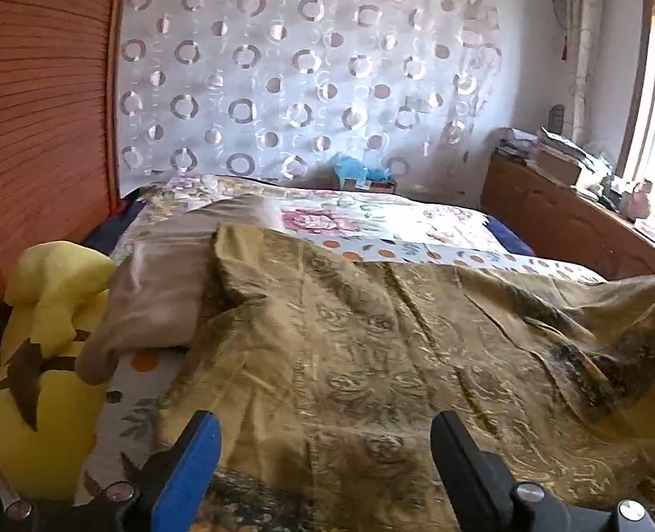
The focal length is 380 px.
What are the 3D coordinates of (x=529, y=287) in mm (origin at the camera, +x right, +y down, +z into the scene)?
(247, 19, 417)

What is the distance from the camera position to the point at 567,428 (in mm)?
214

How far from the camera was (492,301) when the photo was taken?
0.371 m

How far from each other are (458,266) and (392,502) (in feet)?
1.037

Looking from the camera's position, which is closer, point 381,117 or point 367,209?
point 367,209

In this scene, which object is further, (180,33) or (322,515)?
(180,33)

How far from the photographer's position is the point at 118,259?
72.4 centimetres

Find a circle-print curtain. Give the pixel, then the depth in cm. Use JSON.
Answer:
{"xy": [304, 73], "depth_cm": 183.2}

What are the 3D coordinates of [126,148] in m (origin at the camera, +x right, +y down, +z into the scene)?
(-1.104, -0.695, 1.827)

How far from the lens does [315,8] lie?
1661mm

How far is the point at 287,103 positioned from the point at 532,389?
1954mm

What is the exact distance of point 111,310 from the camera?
0.851 ft

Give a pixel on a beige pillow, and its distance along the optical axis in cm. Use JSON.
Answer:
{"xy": [158, 293], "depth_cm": 26.7}

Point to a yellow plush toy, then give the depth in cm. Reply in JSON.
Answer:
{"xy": [41, 366], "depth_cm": 28.9}

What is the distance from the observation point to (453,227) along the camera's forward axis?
1358mm

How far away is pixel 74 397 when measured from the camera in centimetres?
27.6

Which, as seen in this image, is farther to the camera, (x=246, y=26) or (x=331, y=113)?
(x=331, y=113)

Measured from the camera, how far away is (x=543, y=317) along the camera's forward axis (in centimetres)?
34.9

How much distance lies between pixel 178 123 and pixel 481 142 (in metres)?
1.768

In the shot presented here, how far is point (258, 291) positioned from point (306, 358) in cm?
5.3
